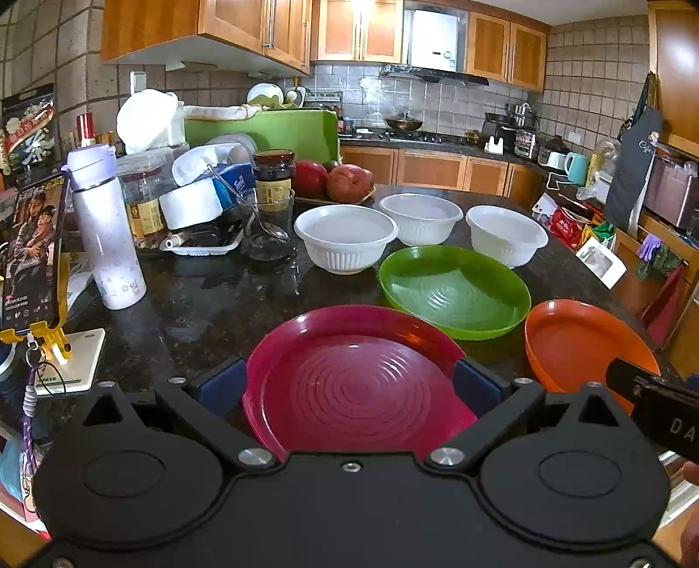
Operator: Please determine how far apart the surface at x=524, y=104 and the red plate at x=353, y=379 are. Answer in a sentence.
Robot: A string stretched from the surface at x=524, y=104 to the red plate at x=353, y=379 would measure 325.3 centimetres.
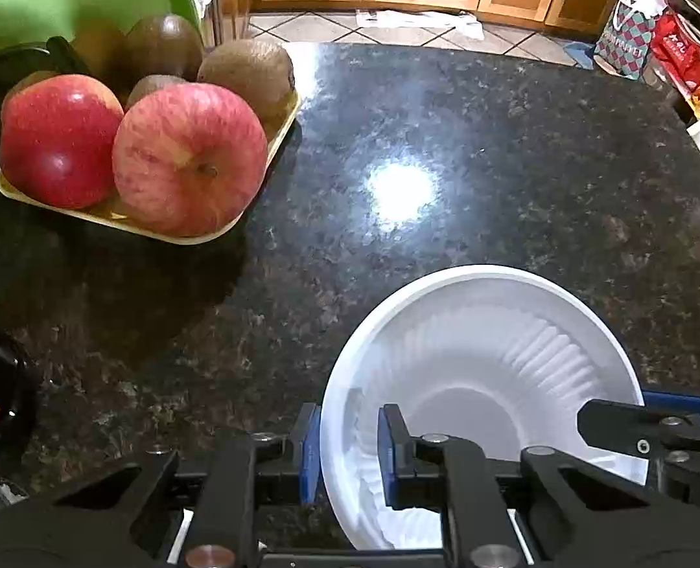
Operator: Please determine how far apart the white bowl at x=487, y=374 and the surface at x=560, y=319 are. Answer in a sentence.
Robot: A string stretched from the white bowl at x=487, y=374 to the surface at x=560, y=319 would measure 3.8 centimetres.
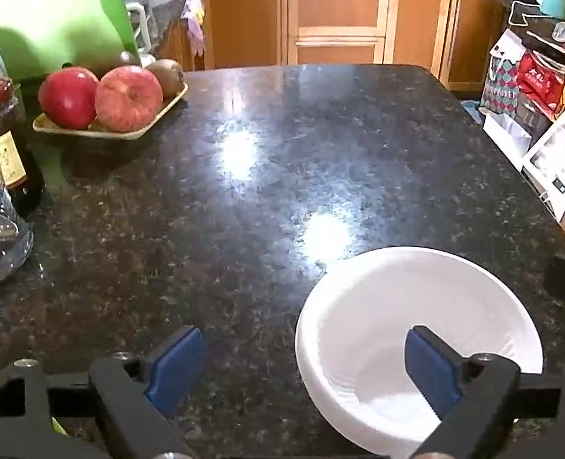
Operator: Please determine how far apart the dark granite counter at x=242, y=200 and the surface at x=176, y=250 are. Answer in a sentence.
Robot: A string stretched from the dark granite counter at x=242, y=200 to the surface at x=176, y=250 would measure 8.1 centimetres.
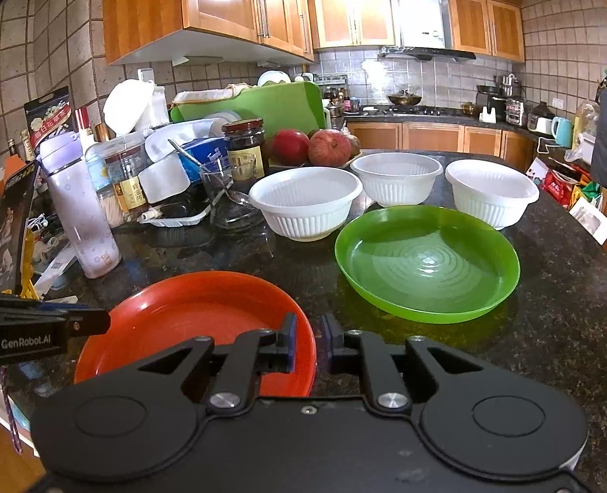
Operator: Please determine how far apart the surface at x=523, y=143 and the green plate at x=426, y=262 are. Answer in a sentence.
Robot: A string stretched from the surface at x=523, y=143 to the green plate at x=426, y=262 would measure 275.8 centimetres.
